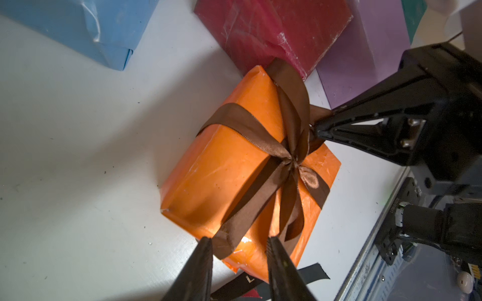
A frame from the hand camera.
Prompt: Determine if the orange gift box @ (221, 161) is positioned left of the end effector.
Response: yes

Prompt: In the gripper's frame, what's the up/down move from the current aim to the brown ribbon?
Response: 0.6 cm up

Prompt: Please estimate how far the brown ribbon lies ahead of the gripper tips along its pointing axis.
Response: 6.1 cm

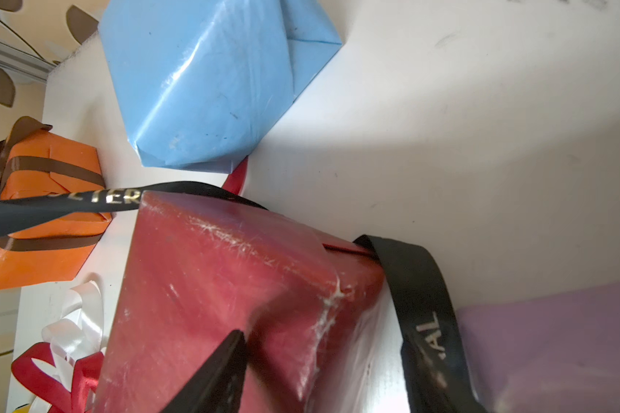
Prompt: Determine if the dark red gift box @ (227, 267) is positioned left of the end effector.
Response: yes

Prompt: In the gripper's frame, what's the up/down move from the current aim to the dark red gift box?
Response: 1.9 cm up

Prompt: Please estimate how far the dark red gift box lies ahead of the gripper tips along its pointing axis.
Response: 1.9 cm

